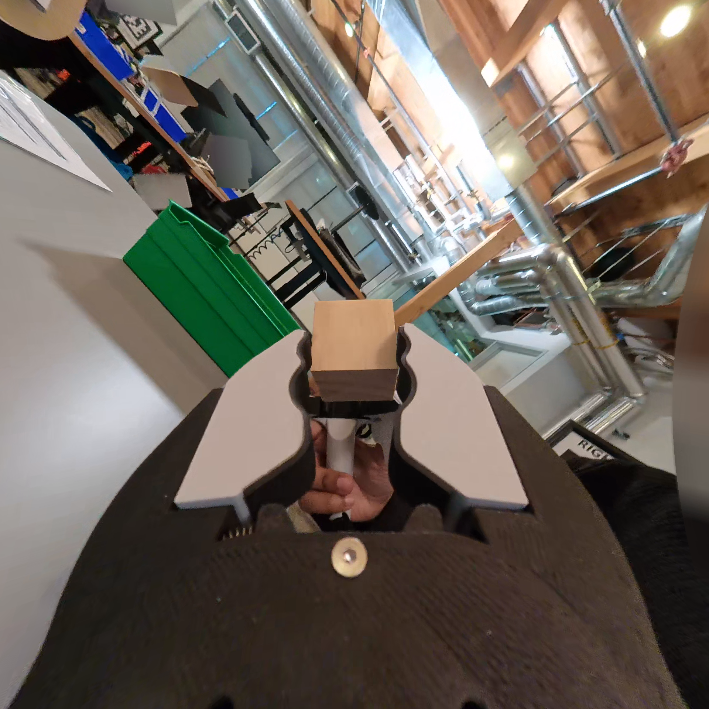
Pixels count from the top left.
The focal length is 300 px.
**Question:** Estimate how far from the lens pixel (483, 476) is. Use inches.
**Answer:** ~2.6 inches

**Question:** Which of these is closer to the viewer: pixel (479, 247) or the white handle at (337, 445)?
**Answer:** the white handle at (337, 445)

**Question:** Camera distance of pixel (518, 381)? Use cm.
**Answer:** ~306.5 centimetres

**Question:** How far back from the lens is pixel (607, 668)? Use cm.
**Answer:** ~3.9 centimetres

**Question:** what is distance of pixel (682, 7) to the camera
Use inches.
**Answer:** ~61.1 inches

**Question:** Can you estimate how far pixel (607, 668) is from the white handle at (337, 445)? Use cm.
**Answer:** ~24.4 centimetres

